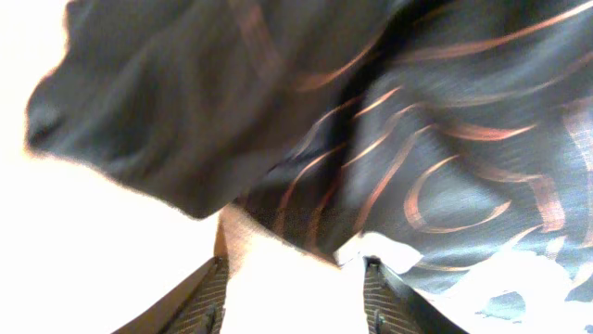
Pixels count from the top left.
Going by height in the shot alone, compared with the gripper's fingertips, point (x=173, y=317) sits lower.
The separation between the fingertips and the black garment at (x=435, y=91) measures 6.7cm.
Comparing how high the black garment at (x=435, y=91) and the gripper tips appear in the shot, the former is higher.
